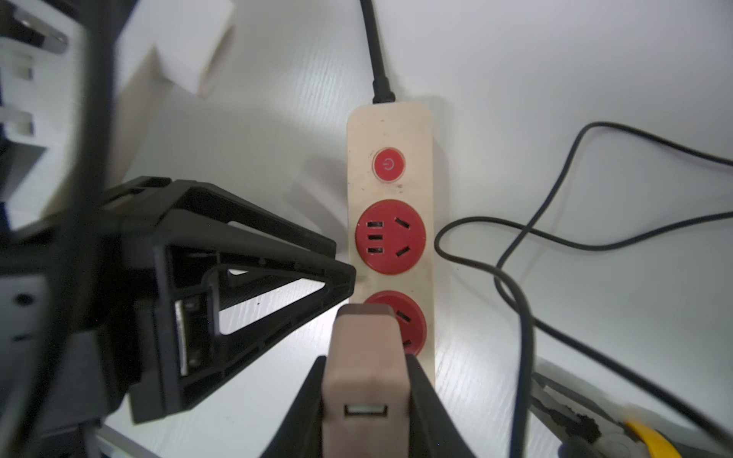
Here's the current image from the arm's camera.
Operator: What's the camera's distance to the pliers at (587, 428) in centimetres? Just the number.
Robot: 13.4
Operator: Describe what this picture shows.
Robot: A pale power strip with red sockets and a red power button lies on a white surface, with a black gripper, a pinkish block with a metal connector slot, dark cables and part of a yellow-and-black tool around it.
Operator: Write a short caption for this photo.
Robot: A black gripper reaches over a power strip with red sockets on a white table.
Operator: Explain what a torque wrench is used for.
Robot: It tightens bolts or nuts to a specific, set amount of turning force.
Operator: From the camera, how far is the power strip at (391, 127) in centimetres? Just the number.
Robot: 14.0
